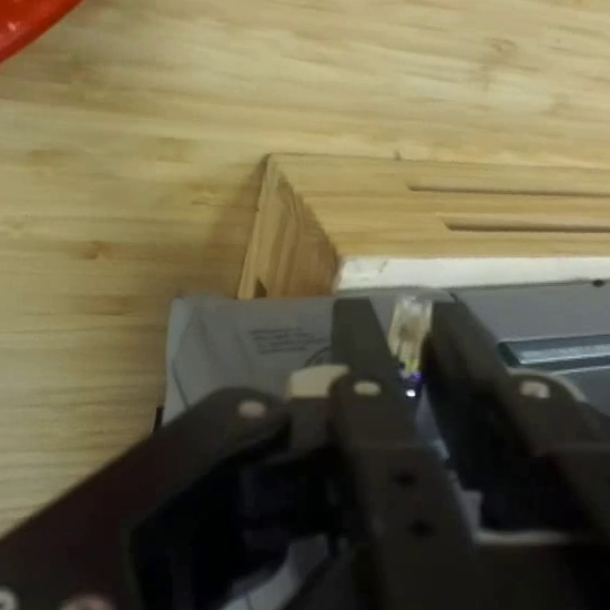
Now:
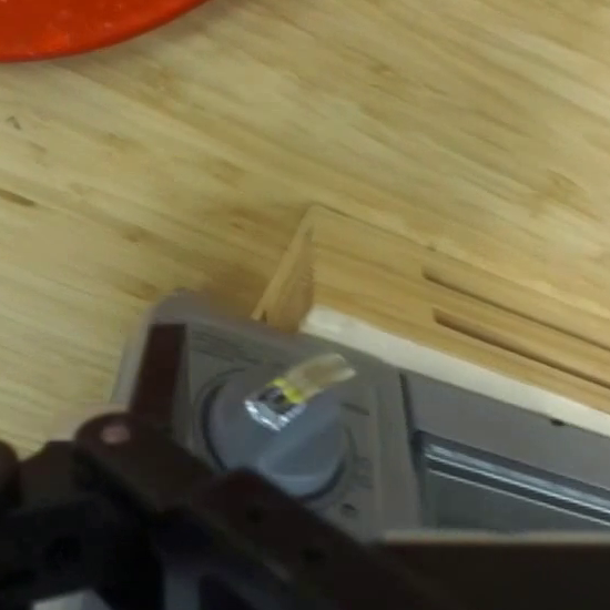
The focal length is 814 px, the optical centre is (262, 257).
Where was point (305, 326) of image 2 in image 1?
[341, 283]
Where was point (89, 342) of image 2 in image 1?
[72, 381]
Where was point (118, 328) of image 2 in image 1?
[99, 355]
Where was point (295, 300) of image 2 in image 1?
[303, 259]
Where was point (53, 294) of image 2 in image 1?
[19, 346]
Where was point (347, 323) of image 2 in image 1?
[381, 264]
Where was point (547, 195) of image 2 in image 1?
[491, 64]
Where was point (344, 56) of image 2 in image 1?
out of view
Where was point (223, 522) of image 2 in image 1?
on the gripper
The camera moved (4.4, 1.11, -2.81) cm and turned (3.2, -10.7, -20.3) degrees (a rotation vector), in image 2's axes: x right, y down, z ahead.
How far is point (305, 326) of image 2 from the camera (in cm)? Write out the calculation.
Match in image 1: (341, 283)
Lens distortion: small
With the camera's turn undone = (341, 283) rotated by (-3.2, 10.7, 20.3) degrees = (474, 384)
Disparity in x = 474 − 305 = 169 px
Pixels from centre = 474 − 262 = 212 px
Depth = (focal length × move right − pixels from centre × move ahead) ÷ disparity = (814 × 4.4 − 212 × (-2.81)) ÷ 169 = (3581.6 − (-595.72)) ÷ 169 = 4177.32 ÷ 169 = 24.7 cm
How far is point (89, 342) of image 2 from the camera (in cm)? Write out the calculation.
Match in image 1: (72, 381)
Lens distortion: small
With the camera's turn undone = (72, 381) rotated by (-3.2, 10.7, 20.3) degrees = (185, 377)
Disparity in x = 185 − 89 = 96 px
Pixels from centre = 185 − 262 = -77 px
Depth = (focal length × move right − pixels from centre × move ahead) ÷ disparity = (814 × 4.4 − (-77) × (-2.81)) ÷ 96 = (3581.6 − 216.37) ÷ 96 = 3365.23 ÷ 96 = 35.1 cm
